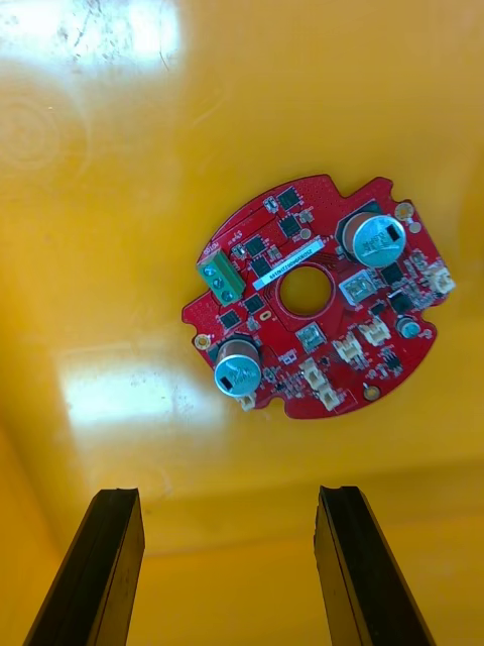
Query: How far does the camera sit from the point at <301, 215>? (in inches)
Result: 5.2
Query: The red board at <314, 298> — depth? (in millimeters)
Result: 149
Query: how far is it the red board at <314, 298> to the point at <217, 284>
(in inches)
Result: 1.5
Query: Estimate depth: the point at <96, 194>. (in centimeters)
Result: 13.0
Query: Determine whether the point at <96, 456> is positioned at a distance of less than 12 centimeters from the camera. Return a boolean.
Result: False
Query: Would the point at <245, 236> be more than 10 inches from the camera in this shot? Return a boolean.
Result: False
